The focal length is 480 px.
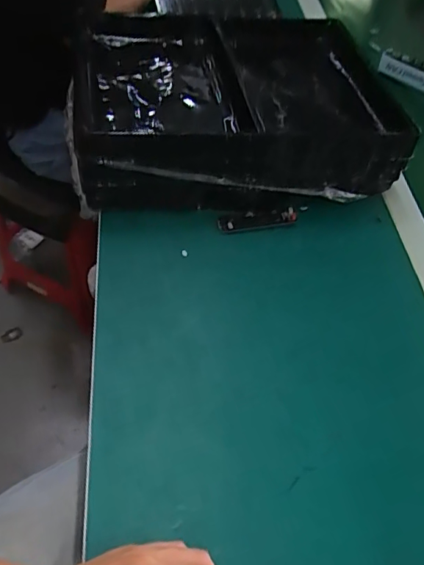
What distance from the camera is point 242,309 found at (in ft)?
1.58

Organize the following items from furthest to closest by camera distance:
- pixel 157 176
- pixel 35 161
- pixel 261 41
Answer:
1. pixel 35 161
2. pixel 261 41
3. pixel 157 176

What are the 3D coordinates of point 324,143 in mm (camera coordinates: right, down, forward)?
(120, -149, 520)

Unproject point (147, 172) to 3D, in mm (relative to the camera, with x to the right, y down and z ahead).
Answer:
(-66, -111, 489)

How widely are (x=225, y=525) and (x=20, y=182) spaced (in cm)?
79.6

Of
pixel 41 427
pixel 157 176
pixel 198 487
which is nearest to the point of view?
pixel 198 487

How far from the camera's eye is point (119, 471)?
372mm

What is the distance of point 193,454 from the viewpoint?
0.39 meters

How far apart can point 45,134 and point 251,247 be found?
510 mm

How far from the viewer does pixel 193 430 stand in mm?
404

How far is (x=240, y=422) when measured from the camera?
0.41m

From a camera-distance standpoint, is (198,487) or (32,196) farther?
(32,196)

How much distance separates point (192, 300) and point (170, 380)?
0.09 meters

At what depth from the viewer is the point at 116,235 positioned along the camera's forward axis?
0.50 meters

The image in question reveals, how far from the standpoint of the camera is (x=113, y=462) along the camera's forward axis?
1.231 feet

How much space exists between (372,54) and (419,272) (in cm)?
52.1

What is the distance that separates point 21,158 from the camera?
0.92 meters

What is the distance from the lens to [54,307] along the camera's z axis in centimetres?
119.8

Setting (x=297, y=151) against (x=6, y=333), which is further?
(x=6, y=333)

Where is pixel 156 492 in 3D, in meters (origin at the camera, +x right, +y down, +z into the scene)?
(-0.042, 0.162, 0.367)

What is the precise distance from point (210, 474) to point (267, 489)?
0.153ft

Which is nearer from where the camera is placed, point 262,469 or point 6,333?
point 262,469

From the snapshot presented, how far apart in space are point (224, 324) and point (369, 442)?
0.545 ft
